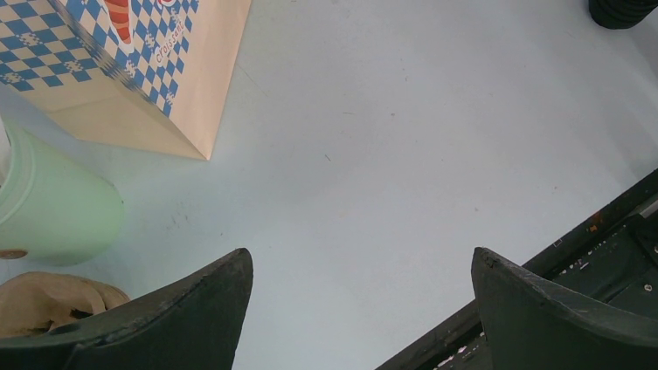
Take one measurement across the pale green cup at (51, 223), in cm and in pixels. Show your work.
Real size ≈ 10.1 cm
Edges: (42, 261), (67, 157)
Size in pixels = √((67 − 42)² + (261 − 157)²) = 107 px
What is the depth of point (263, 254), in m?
0.424
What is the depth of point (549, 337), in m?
0.087
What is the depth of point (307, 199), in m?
0.446
